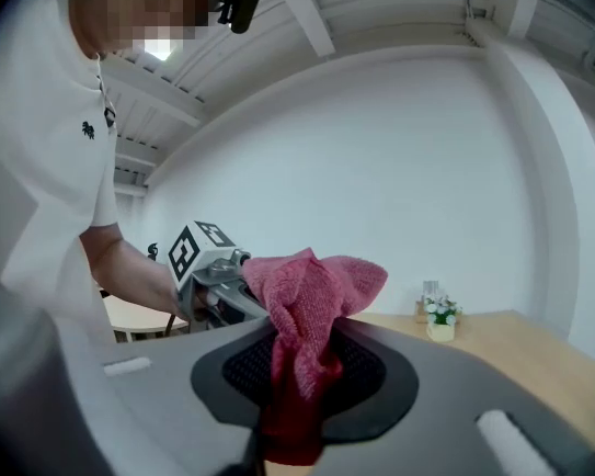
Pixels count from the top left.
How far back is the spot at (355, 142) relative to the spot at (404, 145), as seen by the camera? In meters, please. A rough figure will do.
0.14 meters
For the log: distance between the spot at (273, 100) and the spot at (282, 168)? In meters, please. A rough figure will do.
0.77 meters
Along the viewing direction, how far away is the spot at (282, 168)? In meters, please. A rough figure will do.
1.18 meters
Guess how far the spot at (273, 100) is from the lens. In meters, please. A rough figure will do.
1.27 meters
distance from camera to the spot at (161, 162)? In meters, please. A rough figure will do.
2.38 meters
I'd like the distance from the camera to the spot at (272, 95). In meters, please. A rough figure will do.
1.28 meters
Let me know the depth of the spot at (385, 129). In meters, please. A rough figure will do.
0.83 meters
